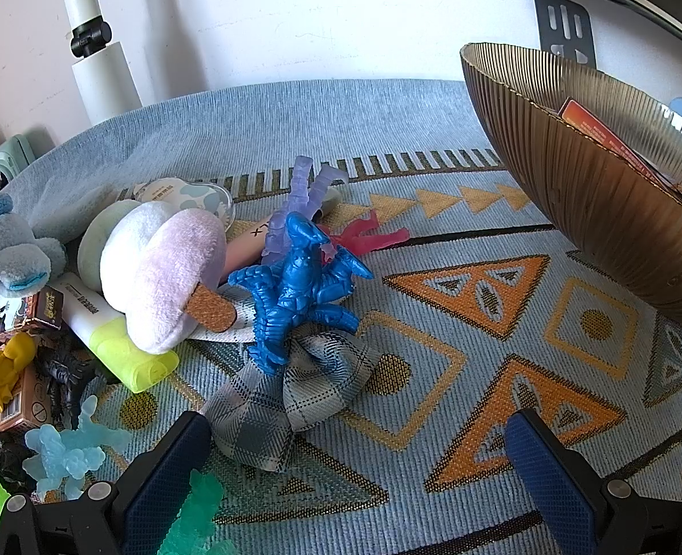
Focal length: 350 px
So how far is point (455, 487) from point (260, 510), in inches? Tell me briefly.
About 2.5 inches apart.
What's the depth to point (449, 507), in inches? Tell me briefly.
3.4 inches or so.
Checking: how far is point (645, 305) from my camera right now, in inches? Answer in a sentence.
It's about 5.0 inches away.
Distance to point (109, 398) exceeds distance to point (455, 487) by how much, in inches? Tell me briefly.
Estimated 1.1 inches.
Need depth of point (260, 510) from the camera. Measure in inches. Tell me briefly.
Estimated at 3.6 inches.
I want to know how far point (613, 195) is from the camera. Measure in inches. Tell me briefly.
Maybe 3.0 inches.
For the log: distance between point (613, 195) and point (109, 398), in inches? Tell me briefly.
About 7.8 inches, straight-line.
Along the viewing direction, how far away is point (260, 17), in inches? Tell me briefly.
10.0 inches or so.
